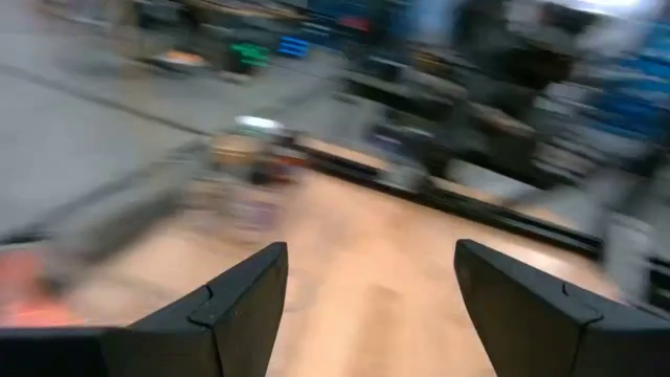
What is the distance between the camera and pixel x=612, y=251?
0.637 meters
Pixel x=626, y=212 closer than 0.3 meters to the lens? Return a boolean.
false
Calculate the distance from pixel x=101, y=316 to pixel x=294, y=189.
0.368 meters
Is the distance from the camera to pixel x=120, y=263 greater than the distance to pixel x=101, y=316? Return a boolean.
true
